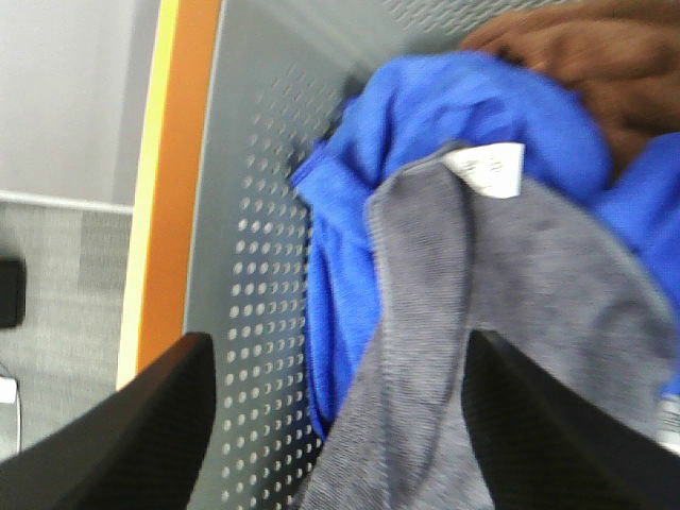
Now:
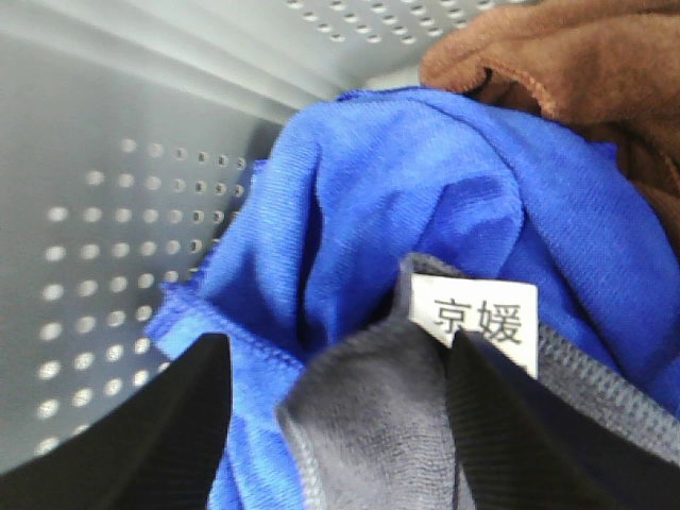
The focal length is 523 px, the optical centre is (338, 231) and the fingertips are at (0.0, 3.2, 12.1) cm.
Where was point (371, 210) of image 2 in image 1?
[428, 118]
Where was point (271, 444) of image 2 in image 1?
[358, 254]
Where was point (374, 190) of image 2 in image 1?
[430, 107]
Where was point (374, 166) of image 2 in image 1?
[431, 93]
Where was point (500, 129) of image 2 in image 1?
[508, 75]
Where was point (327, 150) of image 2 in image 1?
[403, 84]
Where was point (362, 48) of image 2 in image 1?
[420, 35]
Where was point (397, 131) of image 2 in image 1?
[445, 74]
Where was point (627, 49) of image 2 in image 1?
[584, 38]
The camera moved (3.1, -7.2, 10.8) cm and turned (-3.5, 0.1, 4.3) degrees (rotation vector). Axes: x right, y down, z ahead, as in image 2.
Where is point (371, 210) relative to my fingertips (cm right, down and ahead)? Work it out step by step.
Match in image 1: (428, 118)
Lens distortion: small
Corrected for the turn = (428, 118) rotated by (3.5, -0.1, -4.3) degrees = (418, 78)
Shift in y = 78 - 210 = -132 px
Pixels from centre = 78 - 231 = -153 px
Depth = (focal length × move down - pixels from centre × move ahead) / shift = (523 × (-7.2) - (-153) × 10.8) / (-132) = (-3765.6 - (-1652.4)) / (-132) = -2113.2 / (-132) = 16.0 cm
Right of the camera = (x - centre x) × depth / focal length = (371 - 338) × 16.0 / 523 = 1.0 cm
Down from the camera = (y - centre y) × depth / focal length = (210 - 231) × 16.0 / 523 = -0.6 cm
Offset = (right, down, depth) - fingertips = (1.0, -0.6, 16.0) - (0.0, 3.2, 12.1) = (1.0, -3.8, 3.9) cm
Between the fingers? no
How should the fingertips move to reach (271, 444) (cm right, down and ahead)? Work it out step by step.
Match in image 1: (358, 254)
Lens distortion: small
Corrected for the turn = (358, 254) rotated by (3.5, -0.1, -4.3) degrees = (358, 221)
Shift in y = 221 - 444 = -223 px
Pixels from centre = 221 - 231 = -10 px
Depth = (focal length × move down - pixels from centre × move ahead) / shift = (523 × (-7.2) - (-10) × 10.8) / (-223) = (-3765.6 - (-108)) / (-223) = -3657.6 / (-223) = 16.4 cm
Right of the camera = (x - centre x) × depth / focal length = (271 - 338) × 16.4 / 523 = -2.1 cm
Down from the camera = (y - centre y) × depth / focal length = (444 - 231) × 16.4 / 523 = 6.7 cm
Offset = (right, down, depth) - fingertips = (-2.1, 6.7, 16.4) - (0.0, 3.2, 12.1) = (-2.1, 3.5, 4.3) cm
Between the fingers? no
